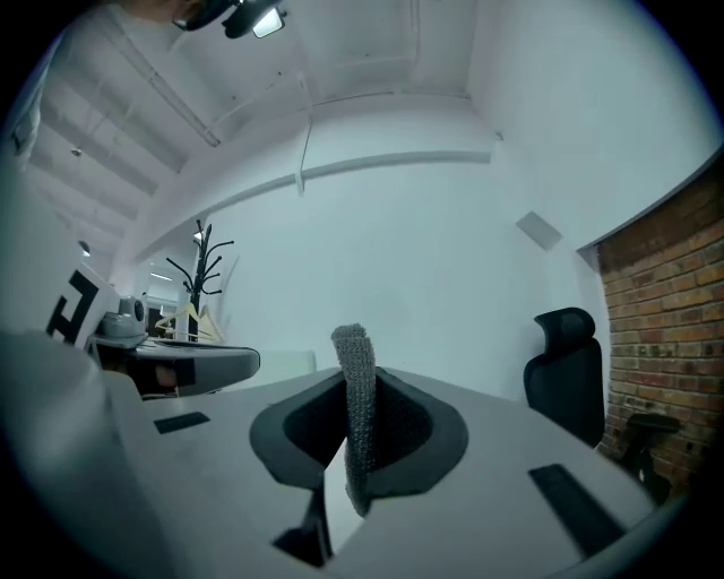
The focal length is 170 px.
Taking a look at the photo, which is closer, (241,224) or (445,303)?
(445,303)

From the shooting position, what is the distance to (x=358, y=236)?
2.873 ft

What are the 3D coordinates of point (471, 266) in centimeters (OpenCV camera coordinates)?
(50.6, -9.4, 72.5)

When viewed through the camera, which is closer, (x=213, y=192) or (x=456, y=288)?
(x=456, y=288)

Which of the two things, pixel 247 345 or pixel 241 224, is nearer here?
pixel 247 345

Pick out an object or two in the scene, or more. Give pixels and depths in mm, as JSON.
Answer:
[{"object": "cloth", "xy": [354, 363], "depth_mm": 88}]

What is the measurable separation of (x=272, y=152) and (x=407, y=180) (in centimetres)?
126.9

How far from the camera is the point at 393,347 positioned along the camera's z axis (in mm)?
728

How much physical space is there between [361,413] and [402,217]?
90.0 centimetres

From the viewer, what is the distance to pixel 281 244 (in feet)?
3.211

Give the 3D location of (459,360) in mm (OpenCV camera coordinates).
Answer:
(419, 321, 653)

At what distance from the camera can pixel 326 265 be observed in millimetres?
881

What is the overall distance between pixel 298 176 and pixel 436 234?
0.977 metres

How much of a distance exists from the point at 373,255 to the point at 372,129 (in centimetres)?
97.7

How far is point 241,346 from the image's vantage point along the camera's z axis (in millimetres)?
908

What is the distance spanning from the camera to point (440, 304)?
28.44 inches

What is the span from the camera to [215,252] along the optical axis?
44.86 inches

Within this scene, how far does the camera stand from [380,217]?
87.1cm
